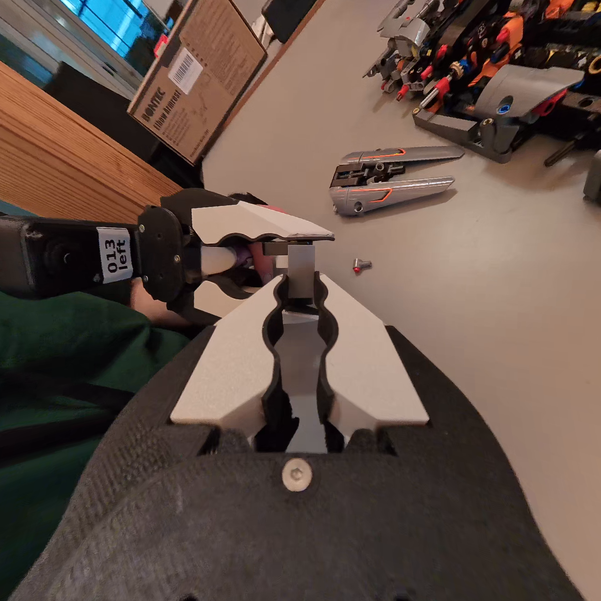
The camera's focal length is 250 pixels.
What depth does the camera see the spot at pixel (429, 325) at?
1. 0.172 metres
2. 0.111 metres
1. 0.172 metres

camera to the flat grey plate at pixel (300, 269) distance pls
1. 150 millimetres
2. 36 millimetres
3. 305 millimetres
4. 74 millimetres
1. 150 millimetres

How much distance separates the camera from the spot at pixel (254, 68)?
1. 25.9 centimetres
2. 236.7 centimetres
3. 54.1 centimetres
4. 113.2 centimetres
3. 54.1 centimetres

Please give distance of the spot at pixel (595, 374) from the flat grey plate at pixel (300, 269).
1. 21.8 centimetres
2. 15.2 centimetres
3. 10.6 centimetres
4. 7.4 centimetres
2. 15.2 centimetres

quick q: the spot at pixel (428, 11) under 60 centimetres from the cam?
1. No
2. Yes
2. Yes

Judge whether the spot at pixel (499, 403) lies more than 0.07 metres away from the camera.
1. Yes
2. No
1. Yes

